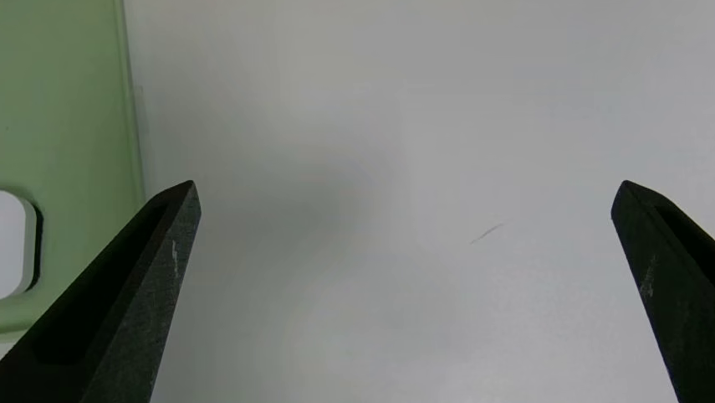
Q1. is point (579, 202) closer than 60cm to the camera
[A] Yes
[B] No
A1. [A]

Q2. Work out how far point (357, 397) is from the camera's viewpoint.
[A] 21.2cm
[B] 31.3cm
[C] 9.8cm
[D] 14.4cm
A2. [B]

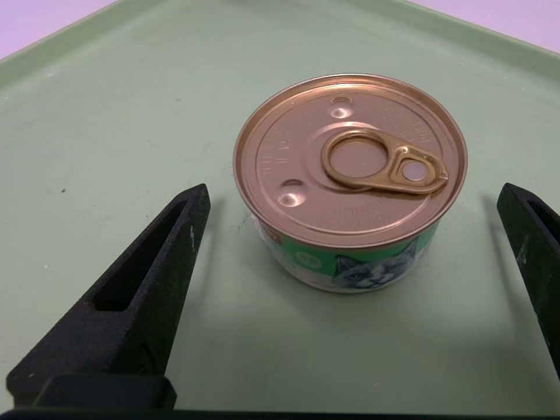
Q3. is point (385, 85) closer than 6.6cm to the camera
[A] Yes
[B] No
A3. [B]

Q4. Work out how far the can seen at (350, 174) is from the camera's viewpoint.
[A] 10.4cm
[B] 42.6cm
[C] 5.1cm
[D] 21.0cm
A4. [A]

